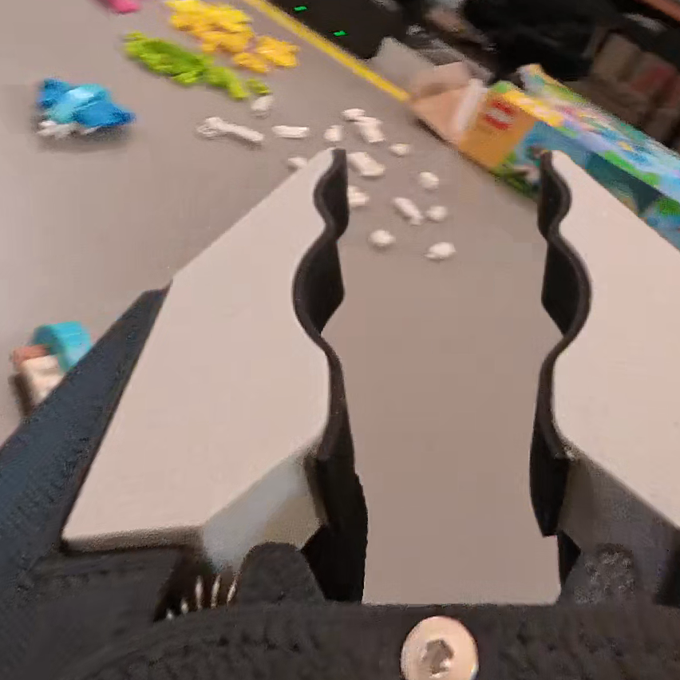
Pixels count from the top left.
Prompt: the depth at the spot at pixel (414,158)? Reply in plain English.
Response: Looking through the camera, the spot at pixel (414,158) is about 46 centimetres away.

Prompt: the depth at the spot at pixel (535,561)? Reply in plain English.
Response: Looking through the camera, the spot at pixel (535,561) is about 23 centimetres away.

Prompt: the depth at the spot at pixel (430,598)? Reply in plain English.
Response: Looking through the camera, the spot at pixel (430,598) is about 21 centimetres away.

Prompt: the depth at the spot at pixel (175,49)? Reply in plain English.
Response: Looking through the camera, the spot at pixel (175,49) is about 42 centimetres away.

